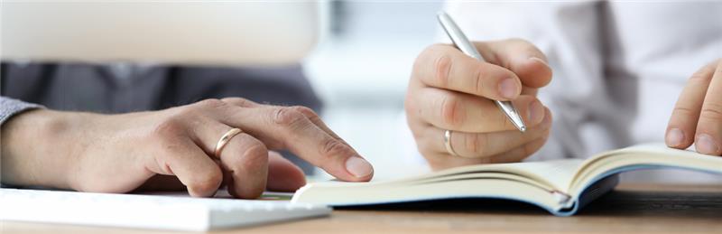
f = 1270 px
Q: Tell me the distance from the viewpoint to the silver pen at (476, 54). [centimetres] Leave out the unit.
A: 81.4
